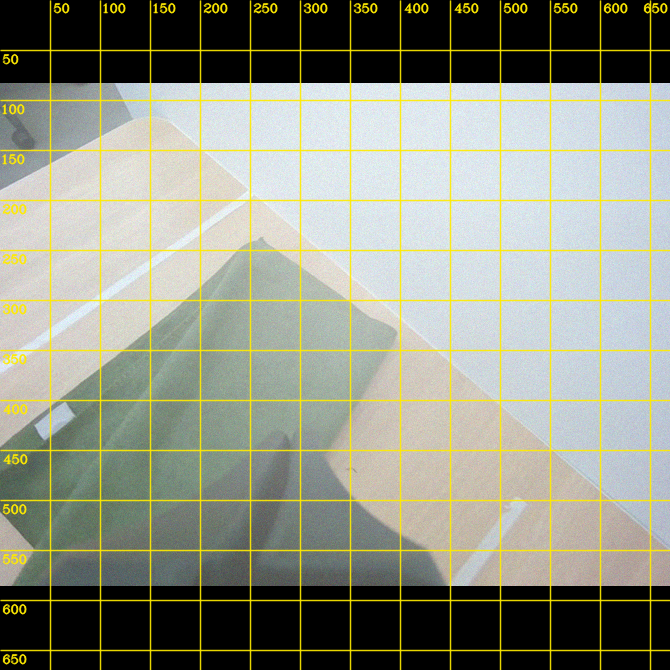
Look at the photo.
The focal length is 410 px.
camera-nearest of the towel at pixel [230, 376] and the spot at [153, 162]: The towel at pixel [230, 376].
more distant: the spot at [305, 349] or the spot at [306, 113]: The spot at [305, 349].
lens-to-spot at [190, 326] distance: 42 cm.
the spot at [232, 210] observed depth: 49 cm.
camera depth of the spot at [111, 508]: 34 cm.
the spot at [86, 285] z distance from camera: 45 cm.
